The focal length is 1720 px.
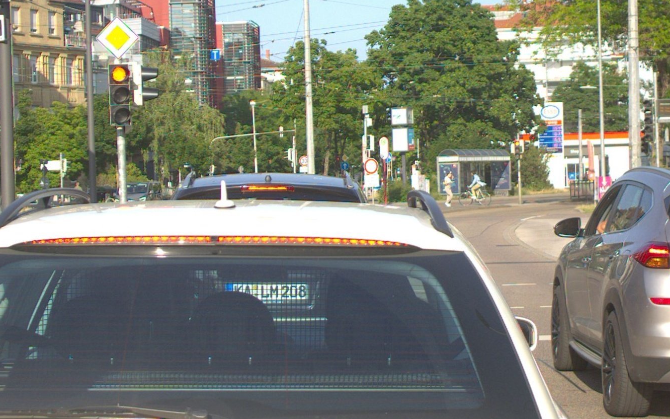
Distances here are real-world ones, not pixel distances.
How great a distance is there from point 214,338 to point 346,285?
302 mm

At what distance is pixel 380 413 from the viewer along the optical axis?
3.40m

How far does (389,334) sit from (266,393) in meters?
0.28

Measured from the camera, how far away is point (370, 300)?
3.75m

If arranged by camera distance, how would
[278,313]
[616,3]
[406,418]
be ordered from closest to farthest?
[406,418] < [278,313] < [616,3]

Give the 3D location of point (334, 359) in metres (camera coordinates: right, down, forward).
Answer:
(0.00, 0.31, 3.55)

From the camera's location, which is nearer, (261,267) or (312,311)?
(312,311)

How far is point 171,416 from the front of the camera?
3.35m

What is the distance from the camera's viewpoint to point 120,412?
3.28 m

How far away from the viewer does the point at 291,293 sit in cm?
367

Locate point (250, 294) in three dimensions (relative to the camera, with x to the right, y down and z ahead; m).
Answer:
(-0.18, 0.18, 3.69)

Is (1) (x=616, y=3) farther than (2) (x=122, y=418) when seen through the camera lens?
Yes

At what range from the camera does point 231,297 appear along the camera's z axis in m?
3.47

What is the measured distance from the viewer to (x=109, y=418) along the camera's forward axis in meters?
3.35

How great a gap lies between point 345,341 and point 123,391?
1.71 ft

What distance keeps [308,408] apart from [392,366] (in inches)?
8.6

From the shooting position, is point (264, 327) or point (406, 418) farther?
point (264, 327)

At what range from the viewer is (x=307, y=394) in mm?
3381

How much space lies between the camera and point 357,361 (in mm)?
3464

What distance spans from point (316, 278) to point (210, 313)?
263 mm

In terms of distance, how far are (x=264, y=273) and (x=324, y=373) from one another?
328mm

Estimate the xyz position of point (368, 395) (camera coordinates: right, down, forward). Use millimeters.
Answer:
(74, 411, 3837)

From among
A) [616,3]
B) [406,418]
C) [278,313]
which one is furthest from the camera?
[616,3]
